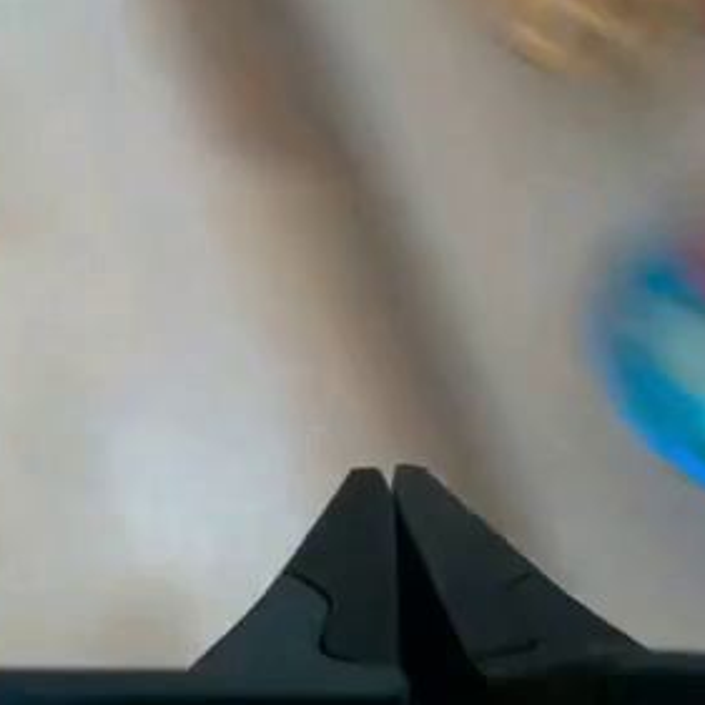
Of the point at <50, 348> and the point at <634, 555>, the point at <634, 555> is higher.
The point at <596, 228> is 0.042 m above the work surface.
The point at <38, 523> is 0.000 m above the work surface.
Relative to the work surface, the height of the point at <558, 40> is 0.043 m.
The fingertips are 0.079 m off the work surface.
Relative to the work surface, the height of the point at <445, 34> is 0.041 m.
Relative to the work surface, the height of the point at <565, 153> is 0.042 m.
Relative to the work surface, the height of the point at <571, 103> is 0.043 m.
